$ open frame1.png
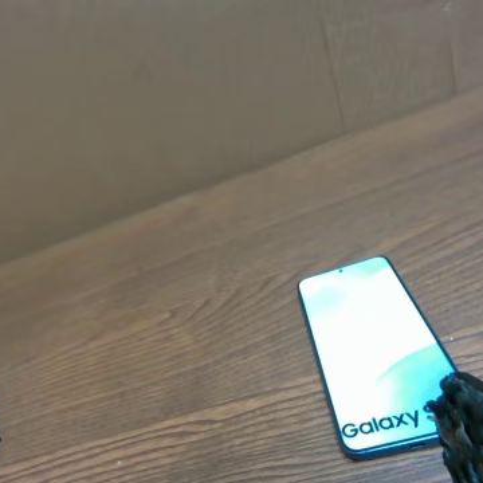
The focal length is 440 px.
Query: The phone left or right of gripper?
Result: Right
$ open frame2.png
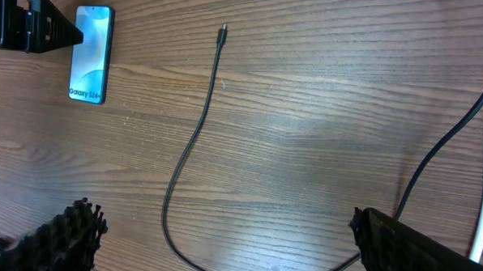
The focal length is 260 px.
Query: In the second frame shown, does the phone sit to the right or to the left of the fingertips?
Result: Left
